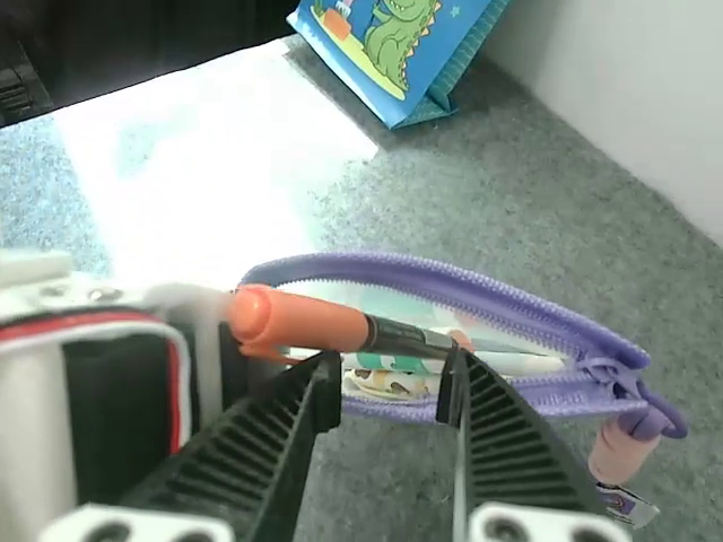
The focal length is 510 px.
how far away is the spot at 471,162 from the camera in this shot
Around 45.7 centimetres

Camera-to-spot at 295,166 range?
Around 44.4 centimetres

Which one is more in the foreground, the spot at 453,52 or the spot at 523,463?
The spot at 523,463

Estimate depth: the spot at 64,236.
Around 39.3 centimetres

